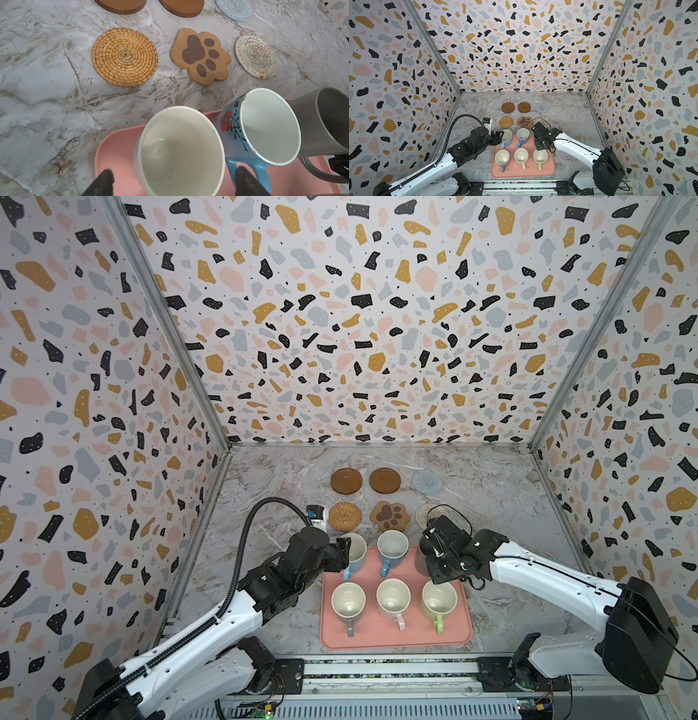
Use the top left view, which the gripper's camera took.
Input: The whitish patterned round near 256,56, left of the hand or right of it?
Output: right
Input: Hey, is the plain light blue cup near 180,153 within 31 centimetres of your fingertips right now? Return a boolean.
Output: true
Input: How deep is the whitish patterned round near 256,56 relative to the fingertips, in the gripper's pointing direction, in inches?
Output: 12
